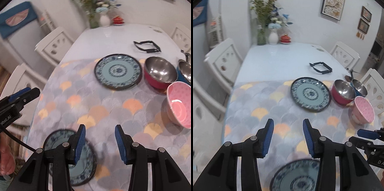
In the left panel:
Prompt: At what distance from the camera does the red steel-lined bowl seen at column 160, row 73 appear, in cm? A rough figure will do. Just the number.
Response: 25

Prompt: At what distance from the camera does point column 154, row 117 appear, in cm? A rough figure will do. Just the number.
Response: 21

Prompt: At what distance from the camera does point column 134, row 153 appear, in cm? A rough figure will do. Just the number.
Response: 6

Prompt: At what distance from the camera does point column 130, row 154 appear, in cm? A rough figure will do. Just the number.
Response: 6

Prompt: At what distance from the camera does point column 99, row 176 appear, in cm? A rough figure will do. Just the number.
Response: 16

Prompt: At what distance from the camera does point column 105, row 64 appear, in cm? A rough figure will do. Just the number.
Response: 35

